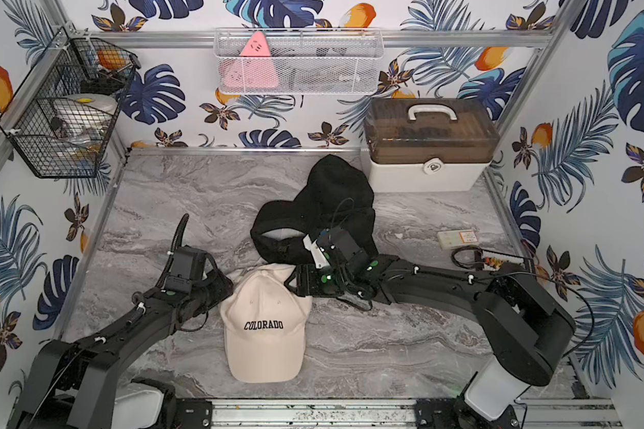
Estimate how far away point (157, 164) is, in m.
1.210
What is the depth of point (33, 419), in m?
0.423
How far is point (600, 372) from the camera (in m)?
0.818
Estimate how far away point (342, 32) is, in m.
0.949
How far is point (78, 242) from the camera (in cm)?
103.7
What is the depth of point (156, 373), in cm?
81.9
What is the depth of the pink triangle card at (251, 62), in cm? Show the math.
True span ~ 11.6 cm
Edge pixels: (251, 37), (251, 87)
Span in pixels = 87 - 37 = 50 px
Focal length ~ 380 px
Depth = focal length * true span / span in pixels = 380 * 11.6 / 50 = 88.2 cm
